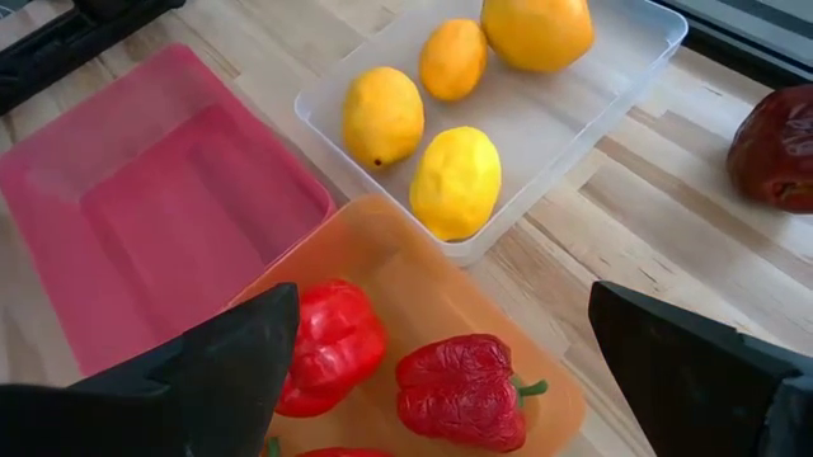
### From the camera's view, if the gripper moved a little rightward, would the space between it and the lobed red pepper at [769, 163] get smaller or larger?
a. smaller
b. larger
a

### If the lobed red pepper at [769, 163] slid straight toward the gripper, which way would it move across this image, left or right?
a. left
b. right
a

